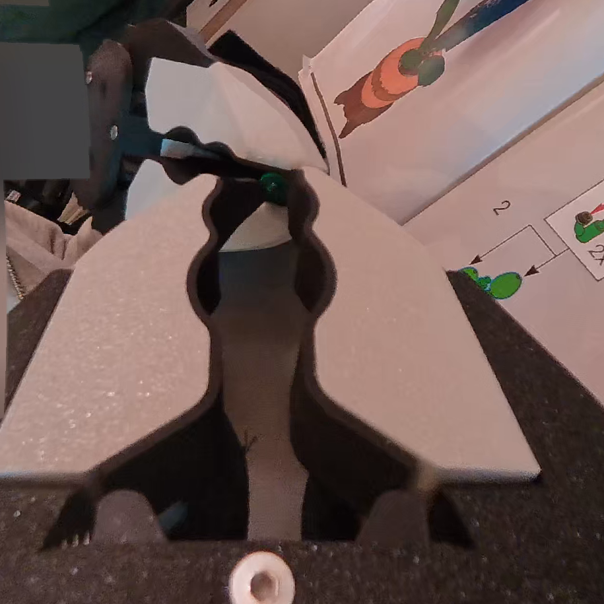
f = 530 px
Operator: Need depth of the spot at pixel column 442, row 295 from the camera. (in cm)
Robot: 9.1 centimetres
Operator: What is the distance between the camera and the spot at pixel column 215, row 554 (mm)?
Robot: 56 millimetres
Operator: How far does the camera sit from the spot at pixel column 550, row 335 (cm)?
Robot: 15.3 centimetres
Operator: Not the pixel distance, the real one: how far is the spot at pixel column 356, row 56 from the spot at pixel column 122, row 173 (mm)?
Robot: 182 millimetres
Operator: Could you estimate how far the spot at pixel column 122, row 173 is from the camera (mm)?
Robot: 207 millimetres
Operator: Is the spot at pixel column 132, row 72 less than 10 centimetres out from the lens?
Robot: no
